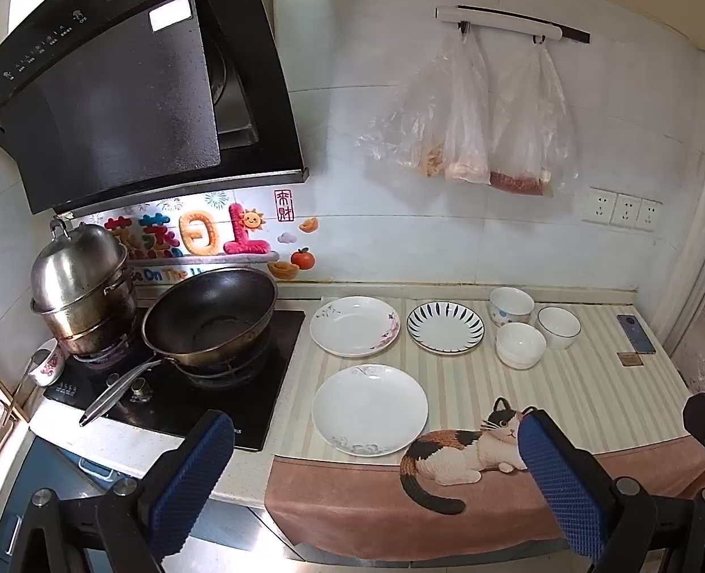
What is the distance between the camera and the spot at pixel column 358, row 42 (inches)?
I'd estimate 22.0 inches.

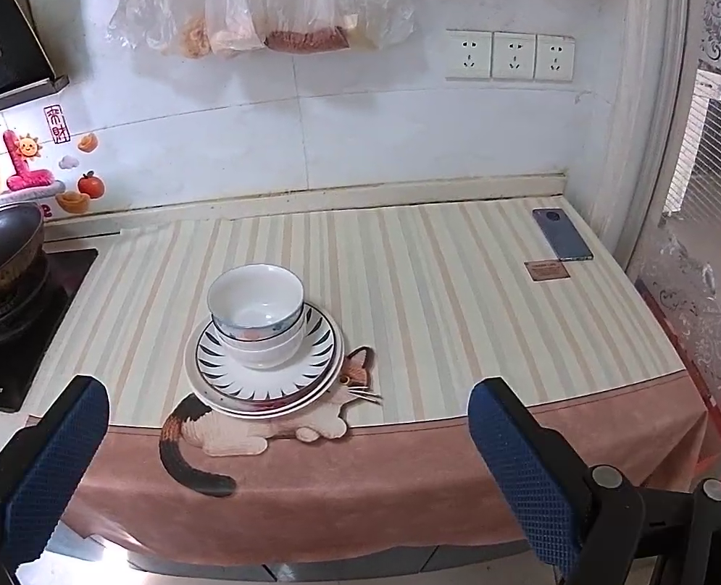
What is the distance between the camera and the spot at pixel column 643, row 365 (inches)?
I'd estimate 21.8 inches.

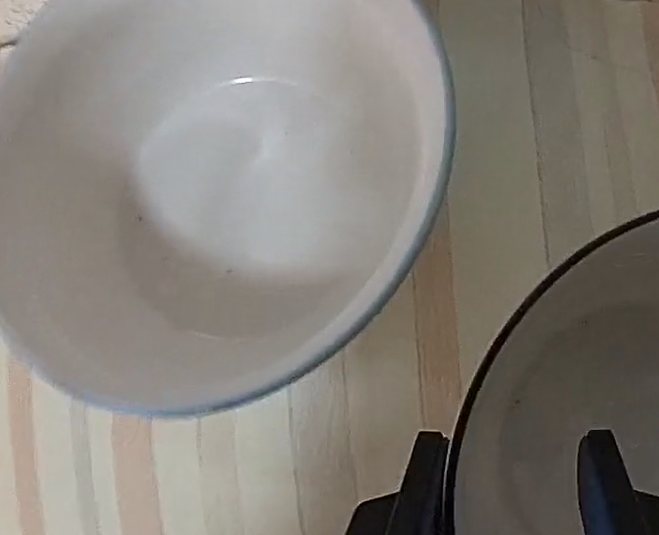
What is the distance between the camera and the spot at pixel column 537, row 202 (inches)?
I'd estimate 7.0 inches.

